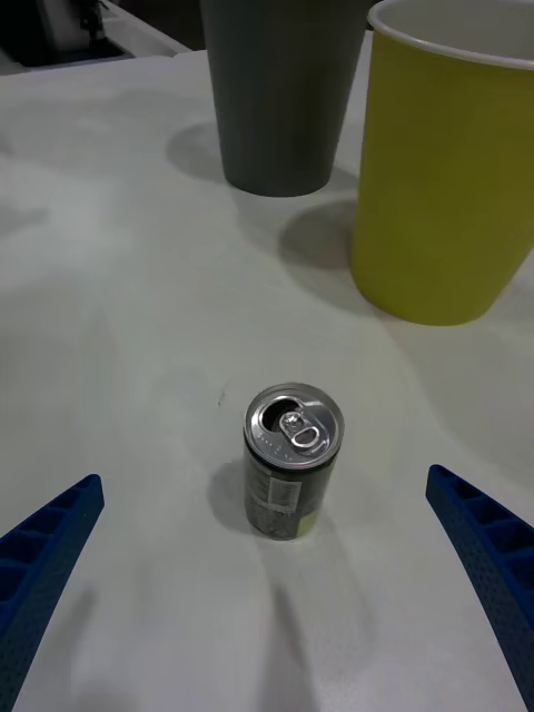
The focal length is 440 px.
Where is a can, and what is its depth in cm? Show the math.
Location: (292, 446)
Edges: (245, 461), (334, 461)
Size in the image = 334 − 245 = 89 px
Real size ≈ 4.7 cm
Distance = focal length × real size ÷ size in the image = 440 × 4.7 ÷ 89 = 23.2 cm
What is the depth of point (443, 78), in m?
0.27
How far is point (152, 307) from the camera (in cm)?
42.7
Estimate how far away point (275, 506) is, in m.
0.25
